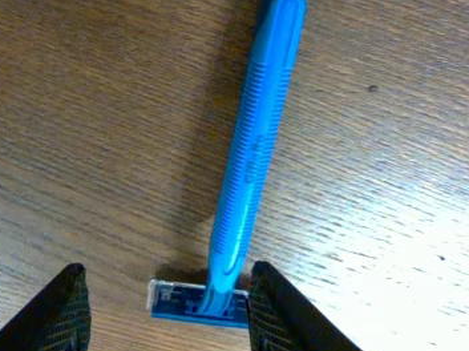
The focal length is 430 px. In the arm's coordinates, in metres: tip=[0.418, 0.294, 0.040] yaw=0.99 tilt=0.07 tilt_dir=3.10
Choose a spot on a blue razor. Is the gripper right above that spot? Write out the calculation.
Blue razor: at (214, 303)
Spot straight below the gripper: (174, 178)
Gap right in the image ≈ 0.015 m
Gap up in the image ≈ -0.044 m
Image right, in the arm's axes = (cos(yaw), sin(yaw)) = (cos(0.99), sin(0.99)) = (0.549, 0.836)
Image up, in the arm's axes = (-sin(yaw), cos(yaw)) = (-0.836, 0.549)
Move = gap right × image right + gap up × image up = 0.015 × (0.549, 0.836) + (-0.044) × (-0.836, 0.549) = (0.045, -0.012) m
New position = tip + move = (0.418, 0.294) + (0.045, -0.012) = (0.463, 0.282) m
Length of the move = √(0.045² + (-0.012)²) = 0.047 m
Lined up (within 0.02 m)? 0.047 ≥ 0.02, so no
